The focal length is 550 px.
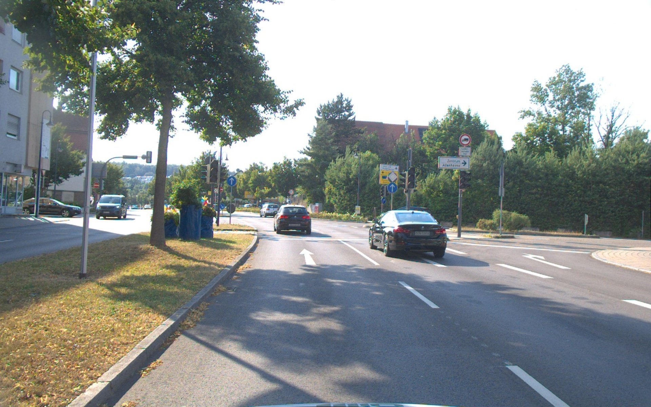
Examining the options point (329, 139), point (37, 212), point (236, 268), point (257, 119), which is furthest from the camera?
point (329, 139)

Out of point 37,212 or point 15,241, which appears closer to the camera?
point 15,241

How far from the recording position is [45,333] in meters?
5.75

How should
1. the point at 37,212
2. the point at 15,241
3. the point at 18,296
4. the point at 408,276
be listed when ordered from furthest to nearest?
the point at 37,212, the point at 15,241, the point at 408,276, the point at 18,296

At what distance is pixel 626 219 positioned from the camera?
40.9 m

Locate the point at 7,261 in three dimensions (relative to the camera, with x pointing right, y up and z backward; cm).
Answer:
(-784, -141, -1327)

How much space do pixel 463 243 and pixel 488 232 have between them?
699 centimetres

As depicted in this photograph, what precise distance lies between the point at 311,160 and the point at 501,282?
59.2 metres

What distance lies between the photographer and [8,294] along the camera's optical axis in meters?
8.17

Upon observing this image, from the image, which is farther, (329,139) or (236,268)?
(329,139)

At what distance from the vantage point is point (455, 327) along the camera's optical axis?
7.06 m

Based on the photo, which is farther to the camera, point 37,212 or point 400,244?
point 37,212

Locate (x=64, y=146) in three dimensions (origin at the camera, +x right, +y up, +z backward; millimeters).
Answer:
(-27842, 5390, -57141)

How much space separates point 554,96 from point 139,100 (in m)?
62.9

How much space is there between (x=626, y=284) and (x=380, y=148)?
58.1 meters

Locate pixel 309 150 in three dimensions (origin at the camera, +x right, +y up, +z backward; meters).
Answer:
(-2.82, 6.18, -70.72)

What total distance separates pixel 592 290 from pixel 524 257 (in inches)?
281

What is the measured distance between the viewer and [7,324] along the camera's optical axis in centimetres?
594

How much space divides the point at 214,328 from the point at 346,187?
168 feet

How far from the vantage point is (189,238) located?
19.4 meters

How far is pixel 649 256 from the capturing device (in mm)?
17630

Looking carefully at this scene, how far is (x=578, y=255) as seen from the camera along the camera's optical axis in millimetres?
18503

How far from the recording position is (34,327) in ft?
19.8
